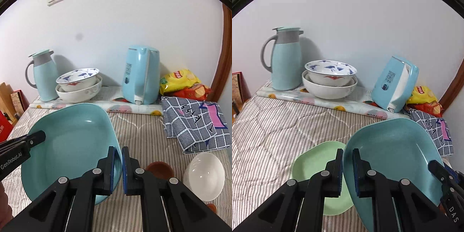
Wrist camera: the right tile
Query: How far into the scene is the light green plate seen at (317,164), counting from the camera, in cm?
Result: 22 cm
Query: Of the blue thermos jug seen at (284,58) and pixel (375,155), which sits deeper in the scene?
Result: the blue thermos jug seen at (284,58)
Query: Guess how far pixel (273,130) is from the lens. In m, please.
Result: 0.25 m
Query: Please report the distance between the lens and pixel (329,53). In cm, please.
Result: 40 cm
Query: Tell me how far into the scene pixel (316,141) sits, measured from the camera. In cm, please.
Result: 27 cm
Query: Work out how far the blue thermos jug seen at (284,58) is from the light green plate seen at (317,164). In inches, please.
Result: 13 in
